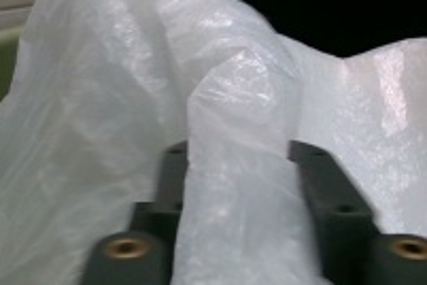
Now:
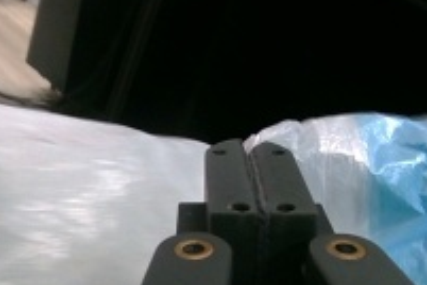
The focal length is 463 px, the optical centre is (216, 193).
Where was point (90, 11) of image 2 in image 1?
out of view
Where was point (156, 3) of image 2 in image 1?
out of view
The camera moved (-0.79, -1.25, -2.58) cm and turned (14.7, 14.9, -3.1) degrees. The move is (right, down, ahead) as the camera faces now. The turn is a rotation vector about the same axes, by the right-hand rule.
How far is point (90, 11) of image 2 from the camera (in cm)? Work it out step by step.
Same point in image 1: out of view, so can't triangulate
Estimated depth ≈ 162.5 cm
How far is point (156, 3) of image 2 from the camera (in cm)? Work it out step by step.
Same point in image 1: out of view, so can't triangulate
Estimated depth ≈ 146.2 cm
